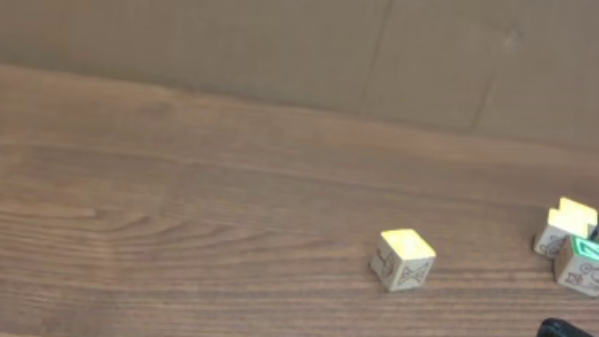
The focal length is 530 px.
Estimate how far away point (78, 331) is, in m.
0.297
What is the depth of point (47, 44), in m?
0.588
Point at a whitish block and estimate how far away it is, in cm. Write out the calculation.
Position in the image: (586, 265)
Opposite edges: (576, 288), (593, 242)
Span in pixels = sqrt((593 - 576)^2 + (288 - 242)^2) = 49 px
Actual span ≈ 3.8 cm
Depth = focal length * actual span / span in pixels = 530 * 3.8 / 49 = 41.1 cm
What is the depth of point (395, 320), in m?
0.343
